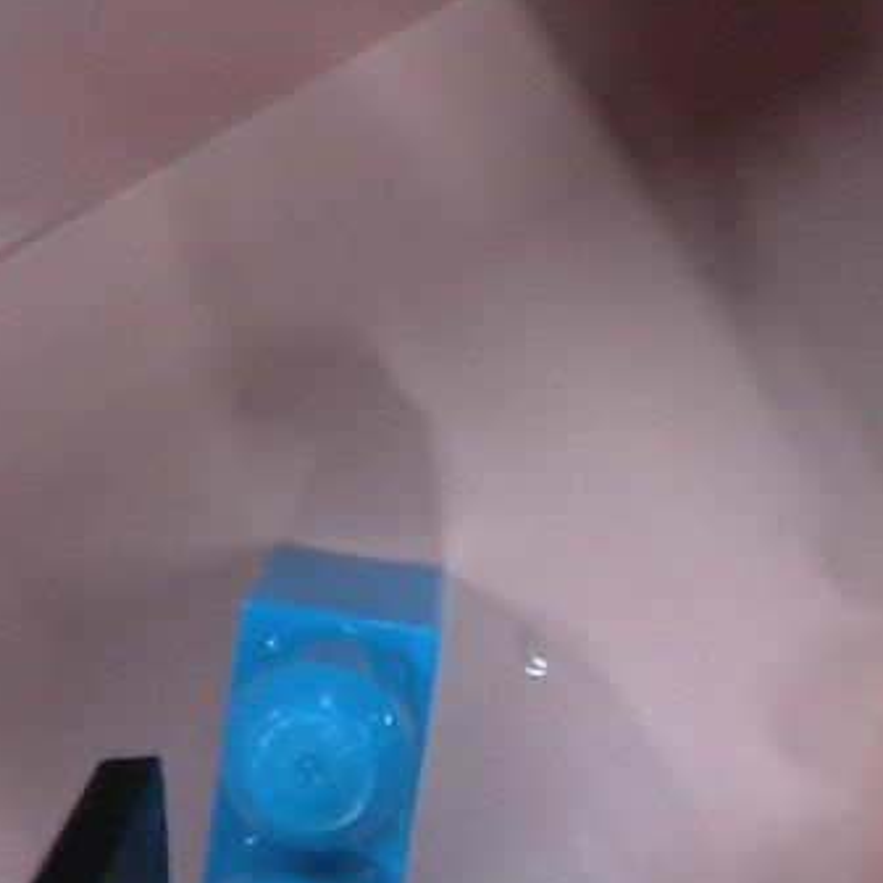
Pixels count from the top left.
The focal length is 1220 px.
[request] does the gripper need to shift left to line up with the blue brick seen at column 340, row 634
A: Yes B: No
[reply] A
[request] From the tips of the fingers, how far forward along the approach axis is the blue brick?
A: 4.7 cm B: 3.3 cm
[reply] B
